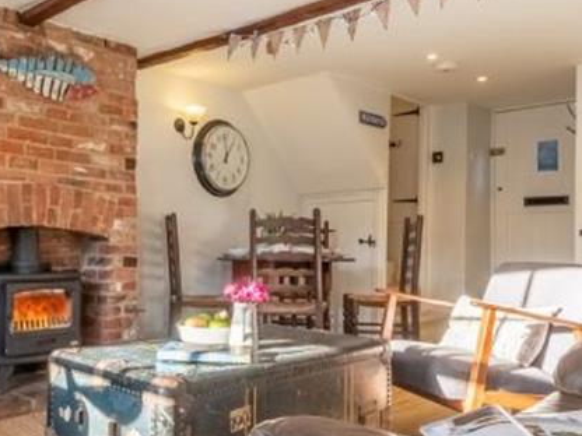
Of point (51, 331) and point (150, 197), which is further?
point (150, 197)

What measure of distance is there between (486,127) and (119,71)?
3.96 m

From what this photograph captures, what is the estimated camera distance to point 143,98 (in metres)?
4.82

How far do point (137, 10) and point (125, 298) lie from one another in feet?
5.76

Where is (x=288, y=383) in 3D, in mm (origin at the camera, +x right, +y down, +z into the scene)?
(-14, 494, 1957)

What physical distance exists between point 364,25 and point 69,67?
182 cm

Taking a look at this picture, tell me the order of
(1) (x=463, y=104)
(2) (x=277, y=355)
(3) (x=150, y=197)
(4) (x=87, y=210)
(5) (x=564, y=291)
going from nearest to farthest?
(2) (x=277, y=355), (5) (x=564, y=291), (4) (x=87, y=210), (3) (x=150, y=197), (1) (x=463, y=104)

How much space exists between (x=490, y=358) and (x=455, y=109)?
13.2ft

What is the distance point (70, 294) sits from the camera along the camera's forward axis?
3718 millimetres

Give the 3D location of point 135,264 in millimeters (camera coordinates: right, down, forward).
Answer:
(-1016, 301, 4107)

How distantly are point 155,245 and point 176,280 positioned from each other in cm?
50

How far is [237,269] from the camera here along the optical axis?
5.03 metres

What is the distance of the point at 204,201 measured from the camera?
5276mm

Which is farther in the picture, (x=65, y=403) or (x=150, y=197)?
(x=150, y=197)

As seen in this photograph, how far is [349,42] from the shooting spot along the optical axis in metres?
4.39

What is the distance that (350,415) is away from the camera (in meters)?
2.22

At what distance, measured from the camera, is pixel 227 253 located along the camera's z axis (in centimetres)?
510

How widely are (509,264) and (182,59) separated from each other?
2600 mm

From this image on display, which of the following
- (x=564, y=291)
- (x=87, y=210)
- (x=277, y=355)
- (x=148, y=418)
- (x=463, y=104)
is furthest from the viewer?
(x=463, y=104)

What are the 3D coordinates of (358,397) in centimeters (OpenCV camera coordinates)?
(22, 61, 227)

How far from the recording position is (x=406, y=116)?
671 cm

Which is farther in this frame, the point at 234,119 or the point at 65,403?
the point at 234,119

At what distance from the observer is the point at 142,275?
4.81 metres
